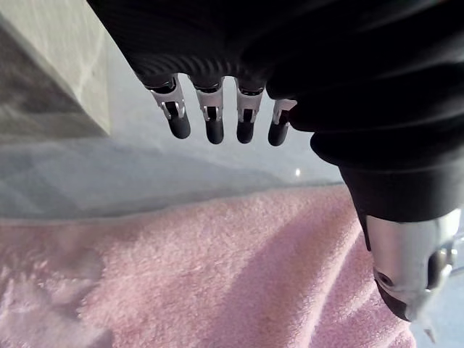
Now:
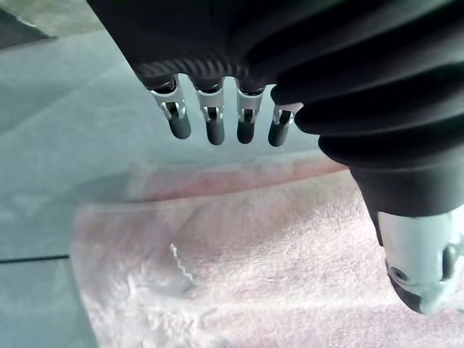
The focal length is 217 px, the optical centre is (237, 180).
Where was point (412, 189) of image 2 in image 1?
on the gripper
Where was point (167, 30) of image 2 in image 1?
on the gripper
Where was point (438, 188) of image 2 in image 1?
on the gripper
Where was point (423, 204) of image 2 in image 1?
on the gripper
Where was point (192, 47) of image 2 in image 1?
on the gripper
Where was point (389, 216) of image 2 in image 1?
on the gripper
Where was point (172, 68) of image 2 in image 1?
on the gripper
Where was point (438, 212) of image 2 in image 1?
on the gripper
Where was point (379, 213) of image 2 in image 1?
on the gripper
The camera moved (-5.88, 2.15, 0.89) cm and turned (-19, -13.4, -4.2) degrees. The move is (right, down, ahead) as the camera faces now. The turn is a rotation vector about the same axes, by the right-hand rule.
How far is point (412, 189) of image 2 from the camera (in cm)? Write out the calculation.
Match in image 1: it moves with the camera, so can't triangulate
Estimated depth ≈ 5.8 cm
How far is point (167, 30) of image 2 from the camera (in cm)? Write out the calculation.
Match in image 1: it moves with the camera, so can't triangulate
Estimated depth ≈ 6.2 cm
